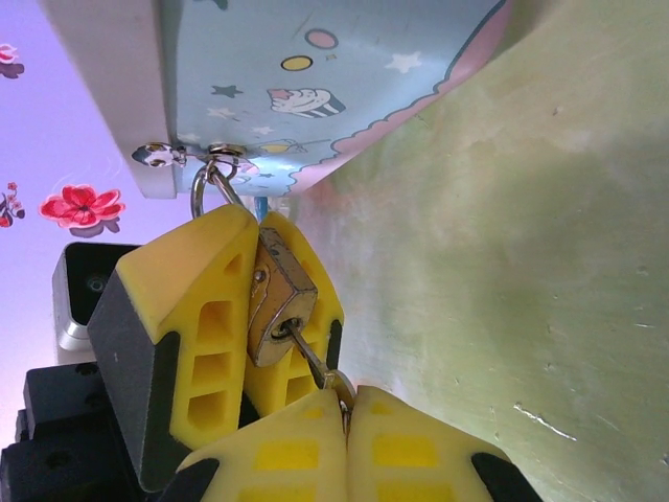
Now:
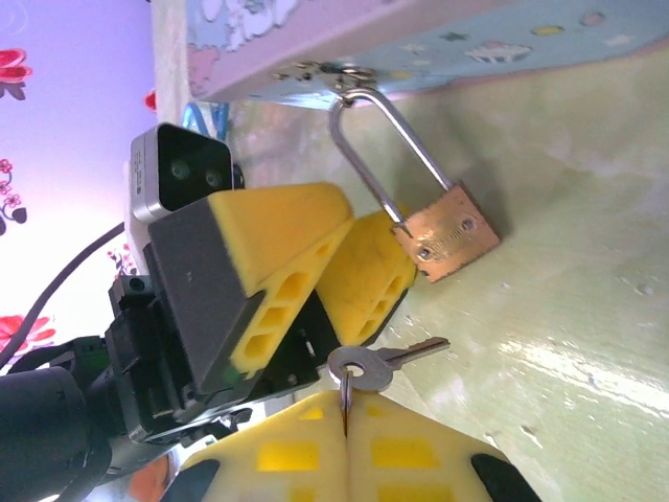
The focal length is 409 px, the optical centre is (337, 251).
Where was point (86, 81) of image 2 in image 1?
[168, 205]
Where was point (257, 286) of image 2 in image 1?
moved
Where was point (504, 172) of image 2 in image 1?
[615, 231]
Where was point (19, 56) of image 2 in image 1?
[115, 196]
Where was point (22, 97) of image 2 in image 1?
[117, 230]
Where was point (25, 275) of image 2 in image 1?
hidden
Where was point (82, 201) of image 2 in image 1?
hidden
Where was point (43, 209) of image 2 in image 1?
hidden
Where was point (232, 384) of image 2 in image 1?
moved
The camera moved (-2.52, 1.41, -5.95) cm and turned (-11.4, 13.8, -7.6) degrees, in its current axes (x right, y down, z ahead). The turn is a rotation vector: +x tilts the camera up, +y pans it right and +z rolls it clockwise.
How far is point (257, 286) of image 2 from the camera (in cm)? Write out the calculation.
Same point in image 1: it moved, so can't triangulate
Estimated depth ≈ 10.7 cm
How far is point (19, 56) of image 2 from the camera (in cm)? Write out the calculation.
Same point in image 1: (115, 196)
Lens distortion: small
Without the rotation = (115, 196) rotated by (11.4, -13.8, 7.6) degrees = (-37, 45)
Parallax in x = -37 - 19 = -56 px
Pixels from centre = -37 - 337 = -374 px
Depth = (focal length * move right - pixels from centre * move ahead) / parallax = (409 * (-2.52) - (-374) * (-5.95)) / (-56) = (-1030.68 - 2225.3) / (-56) = -3255.98 / (-56) = 58.1 cm
